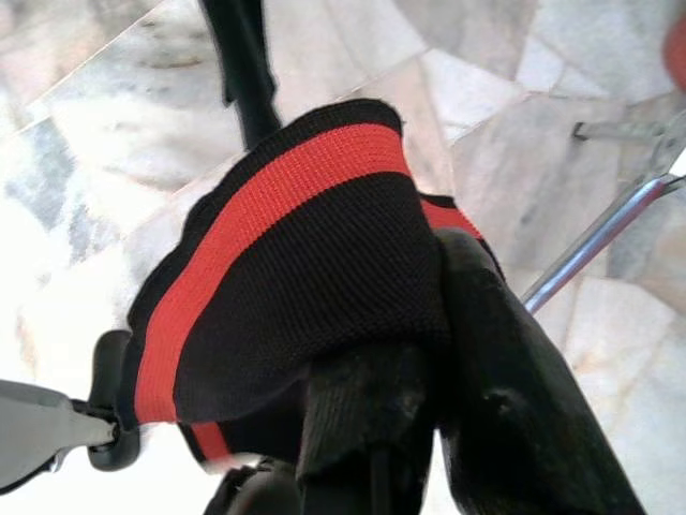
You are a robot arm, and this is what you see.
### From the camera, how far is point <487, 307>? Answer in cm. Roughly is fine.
6 cm

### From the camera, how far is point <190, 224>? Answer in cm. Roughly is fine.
9 cm

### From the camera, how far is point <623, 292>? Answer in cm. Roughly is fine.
71 cm

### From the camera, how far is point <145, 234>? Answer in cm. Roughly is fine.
71 cm

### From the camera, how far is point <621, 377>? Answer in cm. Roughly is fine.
69 cm

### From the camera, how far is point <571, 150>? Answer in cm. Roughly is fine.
76 cm

